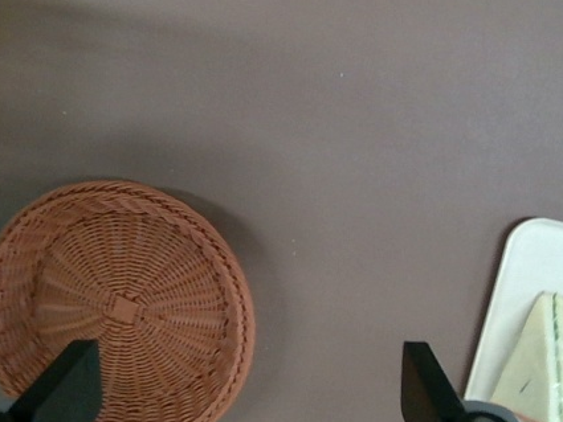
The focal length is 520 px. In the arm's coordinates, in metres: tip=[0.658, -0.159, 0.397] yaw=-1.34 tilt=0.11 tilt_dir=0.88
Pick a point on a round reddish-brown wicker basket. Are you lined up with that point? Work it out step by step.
Round reddish-brown wicker basket: at (109, 261)
Where the gripper would land: (304, 200)
Error right in the image ≈ -0.211 m
Error up in the image ≈ -0.061 m
Image right, in the arm's axes = (cos(yaw), sin(yaw)) = (cos(-1.34), sin(-1.34)) = (0.229, -0.973)
Image up, in the arm's axes = (-sin(yaw), cos(yaw)) = (0.973, 0.229)
Move = error right × image right + error up × image up = -0.211 × (0.229, -0.973) + (-0.061) × (0.973, 0.229) = (-0.108, 0.191) m
Goal = tip + move = (0.658, -0.159) + (-0.108, 0.191) = (0.550, 0.032) m
Length of the move = √((-0.108)² + 0.191²) = 0.219 m
Lined up (within 0.02 m)? 0.219 ≥ 0.02, so no
